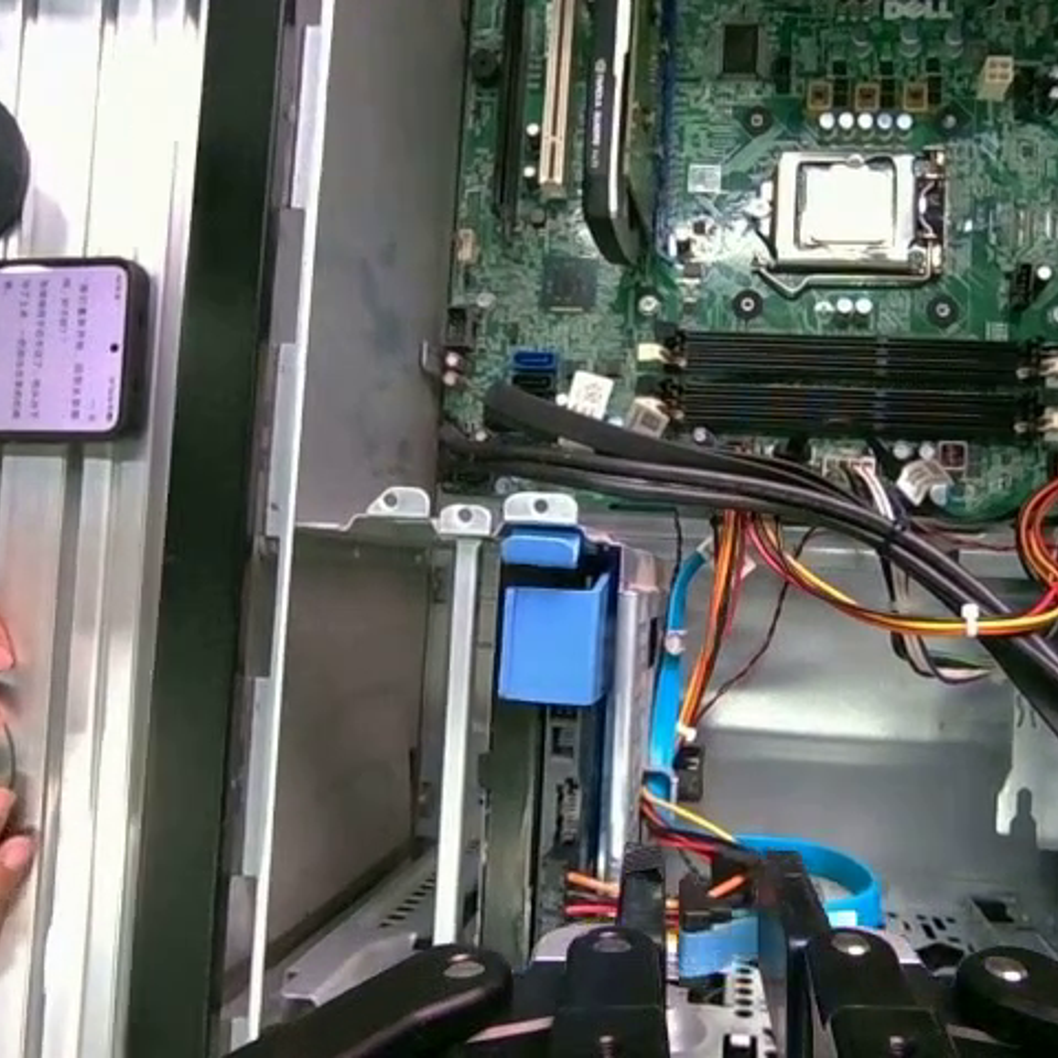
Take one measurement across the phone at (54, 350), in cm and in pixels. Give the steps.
Real size: about 7.9 cm
Edges: (54, 258), (54, 439)
Apparent size = 439 - 258 = 181 px
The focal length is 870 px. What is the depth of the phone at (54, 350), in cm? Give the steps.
Depth = focal length * real size / apparent size = 870 * 7.9 / 181 = 38.0 cm
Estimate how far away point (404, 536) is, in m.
0.240
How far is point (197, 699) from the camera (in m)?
0.190
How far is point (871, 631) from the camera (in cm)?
34.8
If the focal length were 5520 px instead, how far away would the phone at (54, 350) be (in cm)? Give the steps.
Depth = focal length * real size / apparent size = 5520 * 7.9 / 181 = 240.9 cm
